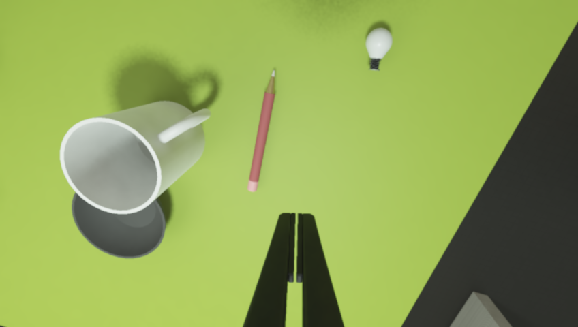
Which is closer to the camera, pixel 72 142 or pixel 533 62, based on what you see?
pixel 72 142

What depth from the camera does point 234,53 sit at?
306 millimetres

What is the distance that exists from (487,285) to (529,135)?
2.357ft

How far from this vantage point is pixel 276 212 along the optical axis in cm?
36.8

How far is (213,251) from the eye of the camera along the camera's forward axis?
394 mm

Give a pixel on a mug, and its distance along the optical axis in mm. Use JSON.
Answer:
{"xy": [125, 160], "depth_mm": 314}

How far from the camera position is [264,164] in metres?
0.35

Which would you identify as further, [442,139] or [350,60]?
[442,139]

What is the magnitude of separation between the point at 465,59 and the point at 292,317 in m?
0.41

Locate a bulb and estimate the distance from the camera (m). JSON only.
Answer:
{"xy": [377, 46], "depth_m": 0.274}

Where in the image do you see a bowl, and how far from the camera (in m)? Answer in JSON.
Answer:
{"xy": [120, 228], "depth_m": 0.380}

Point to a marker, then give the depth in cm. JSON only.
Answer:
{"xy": [262, 135], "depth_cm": 32.2}

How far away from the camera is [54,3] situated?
0.982ft

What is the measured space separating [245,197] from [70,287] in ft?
1.06

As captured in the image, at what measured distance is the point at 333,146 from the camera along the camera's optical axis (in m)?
0.33

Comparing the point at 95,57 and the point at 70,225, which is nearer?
the point at 95,57

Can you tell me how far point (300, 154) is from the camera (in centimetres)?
34.0

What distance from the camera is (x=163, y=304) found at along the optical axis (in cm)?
43.2

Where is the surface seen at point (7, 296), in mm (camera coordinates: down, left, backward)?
(211, 444, -444)

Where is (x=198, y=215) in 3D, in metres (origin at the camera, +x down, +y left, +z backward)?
(0.070, 0.122, -0.376)

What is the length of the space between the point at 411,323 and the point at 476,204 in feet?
2.29
